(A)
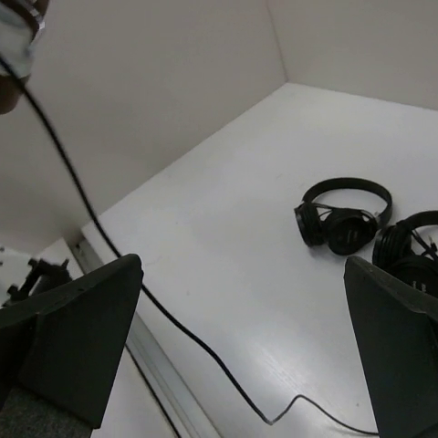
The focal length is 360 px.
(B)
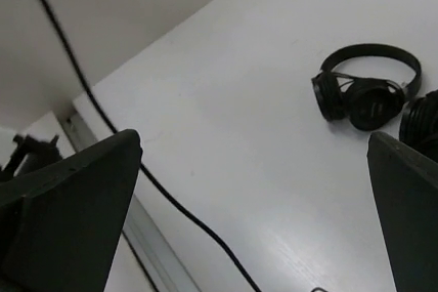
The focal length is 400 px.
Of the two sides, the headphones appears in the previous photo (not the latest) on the right.
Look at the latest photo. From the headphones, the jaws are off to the left as seen in the photo.
